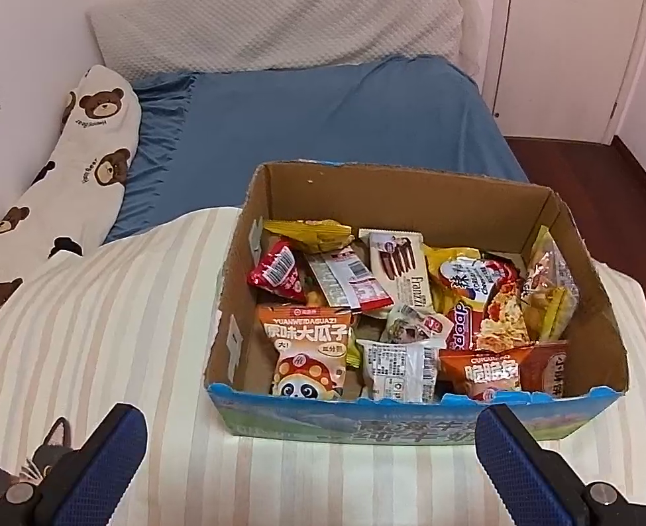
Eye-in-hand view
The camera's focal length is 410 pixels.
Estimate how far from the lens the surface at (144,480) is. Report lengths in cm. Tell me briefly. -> The surface at (144,480) sits 30.7 cm from the camera.
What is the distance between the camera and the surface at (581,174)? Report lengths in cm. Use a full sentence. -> The estimated depth of the surface at (581,174) from the camera is 173.7 cm.
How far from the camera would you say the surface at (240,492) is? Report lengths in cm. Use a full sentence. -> The z-distance from the camera to the surface at (240,492) is 30.7 cm.
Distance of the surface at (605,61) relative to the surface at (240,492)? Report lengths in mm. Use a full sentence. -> The Euclidean distance from the surface at (240,492) to the surface at (605,61) measures 2285 mm.
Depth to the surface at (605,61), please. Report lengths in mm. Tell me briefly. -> The depth of the surface at (605,61) is 1501 mm.
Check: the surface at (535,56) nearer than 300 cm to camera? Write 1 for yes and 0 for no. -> 1
